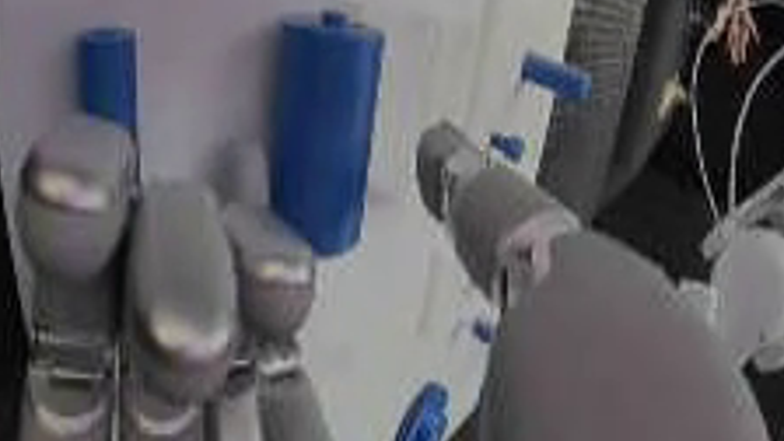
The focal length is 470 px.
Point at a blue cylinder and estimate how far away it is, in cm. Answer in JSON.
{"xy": [330, 64], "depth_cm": 12.9}
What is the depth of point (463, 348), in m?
0.39
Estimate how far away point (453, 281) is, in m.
0.32
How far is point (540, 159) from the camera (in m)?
0.39
